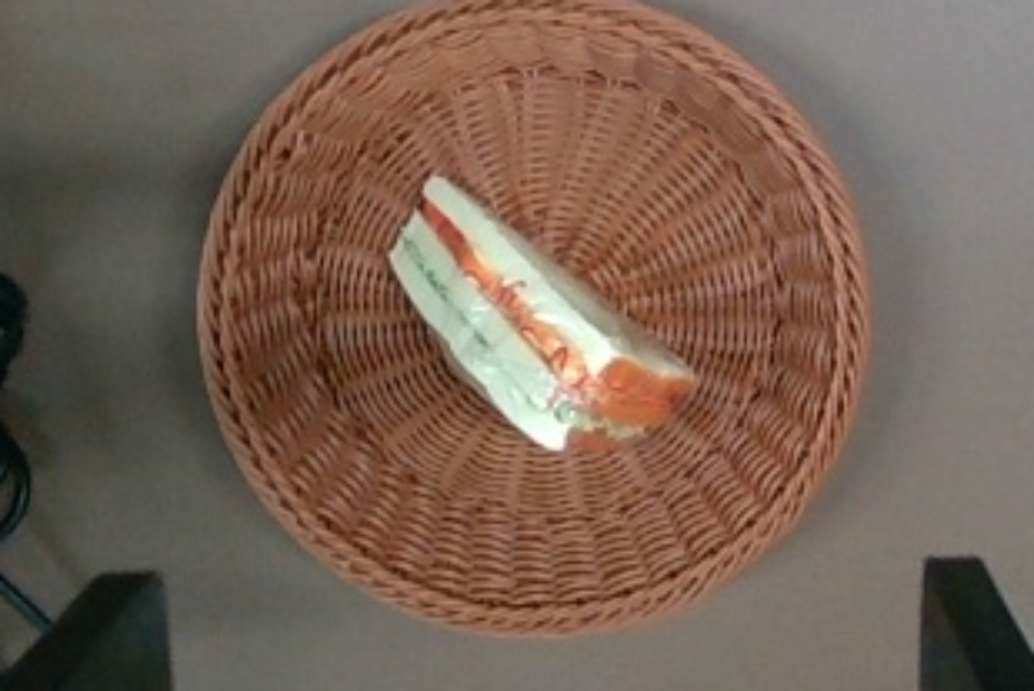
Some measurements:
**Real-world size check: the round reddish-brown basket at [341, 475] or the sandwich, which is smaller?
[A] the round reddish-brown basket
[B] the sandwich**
[B] the sandwich

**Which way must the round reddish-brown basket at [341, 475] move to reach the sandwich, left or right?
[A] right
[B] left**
[A] right

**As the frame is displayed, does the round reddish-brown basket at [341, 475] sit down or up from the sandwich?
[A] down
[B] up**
[A] down

